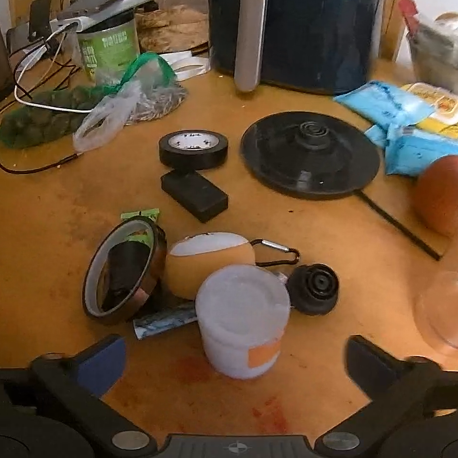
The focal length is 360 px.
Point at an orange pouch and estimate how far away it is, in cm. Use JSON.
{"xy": [210, 261], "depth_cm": 23.8}
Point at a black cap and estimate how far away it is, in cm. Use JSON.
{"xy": [313, 290], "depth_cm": 25.0}
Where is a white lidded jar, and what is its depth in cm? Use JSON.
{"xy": [241, 321], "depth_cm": 19.8}
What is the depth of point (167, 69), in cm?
46.4
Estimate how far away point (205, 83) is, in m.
0.508
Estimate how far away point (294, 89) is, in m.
0.481
